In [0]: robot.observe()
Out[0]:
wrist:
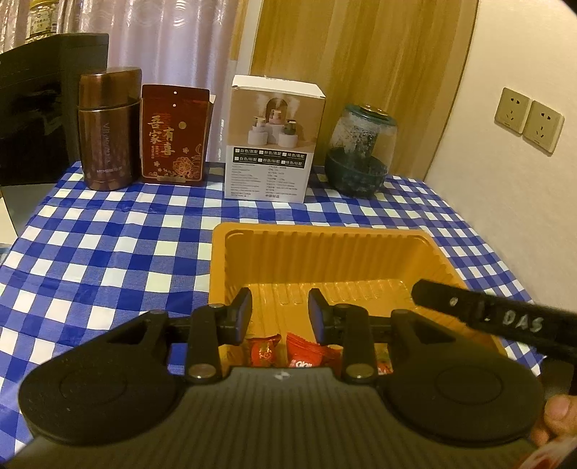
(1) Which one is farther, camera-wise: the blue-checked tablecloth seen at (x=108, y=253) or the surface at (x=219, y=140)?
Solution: The surface at (x=219, y=140)
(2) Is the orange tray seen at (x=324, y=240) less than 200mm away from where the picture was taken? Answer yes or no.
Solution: No
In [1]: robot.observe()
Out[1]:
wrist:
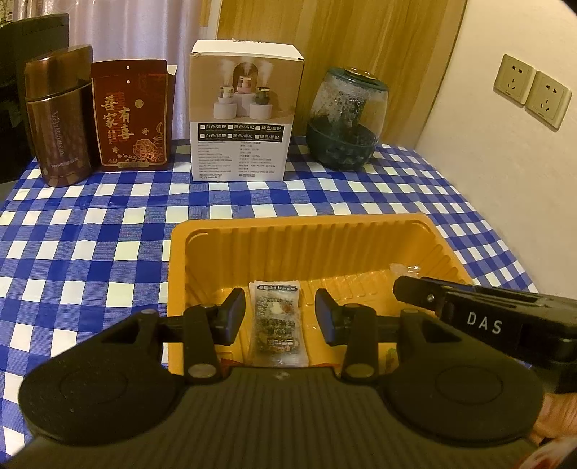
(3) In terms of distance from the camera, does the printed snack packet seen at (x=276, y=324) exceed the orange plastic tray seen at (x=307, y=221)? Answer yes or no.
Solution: No
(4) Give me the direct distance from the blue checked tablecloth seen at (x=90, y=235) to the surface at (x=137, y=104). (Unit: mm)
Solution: 178mm
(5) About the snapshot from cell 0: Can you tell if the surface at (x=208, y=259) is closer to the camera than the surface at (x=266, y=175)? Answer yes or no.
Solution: Yes
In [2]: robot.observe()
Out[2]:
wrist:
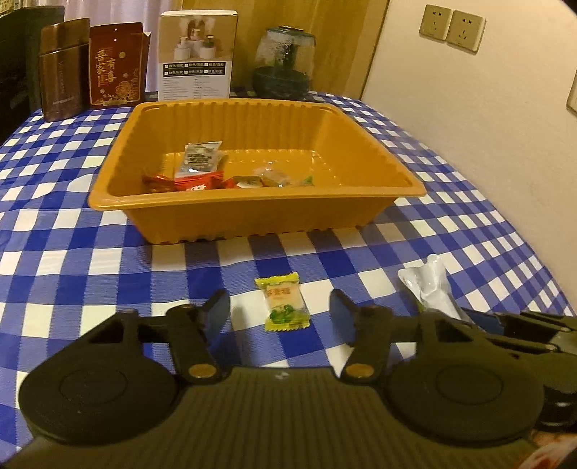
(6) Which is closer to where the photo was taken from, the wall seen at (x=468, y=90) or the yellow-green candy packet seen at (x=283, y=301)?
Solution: The yellow-green candy packet
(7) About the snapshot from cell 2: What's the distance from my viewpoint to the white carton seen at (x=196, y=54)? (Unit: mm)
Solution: 375mm
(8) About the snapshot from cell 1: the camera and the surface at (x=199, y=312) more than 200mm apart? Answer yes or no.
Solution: No
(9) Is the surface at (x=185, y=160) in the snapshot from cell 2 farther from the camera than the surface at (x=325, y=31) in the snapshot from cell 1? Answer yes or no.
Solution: No
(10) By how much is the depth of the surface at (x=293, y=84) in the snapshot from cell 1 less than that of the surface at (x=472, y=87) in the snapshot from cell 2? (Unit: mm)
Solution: 83mm
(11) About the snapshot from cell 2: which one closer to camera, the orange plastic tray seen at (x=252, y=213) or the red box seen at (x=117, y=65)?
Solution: The orange plastic tray
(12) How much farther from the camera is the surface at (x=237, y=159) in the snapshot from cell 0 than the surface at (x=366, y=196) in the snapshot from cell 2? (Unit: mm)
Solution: 197mm
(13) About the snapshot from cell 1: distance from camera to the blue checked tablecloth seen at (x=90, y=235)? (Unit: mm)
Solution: 259mm
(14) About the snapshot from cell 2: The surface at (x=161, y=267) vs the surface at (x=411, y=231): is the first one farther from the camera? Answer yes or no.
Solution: No
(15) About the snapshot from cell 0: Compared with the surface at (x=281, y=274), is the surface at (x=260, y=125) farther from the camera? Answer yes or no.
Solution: Yes
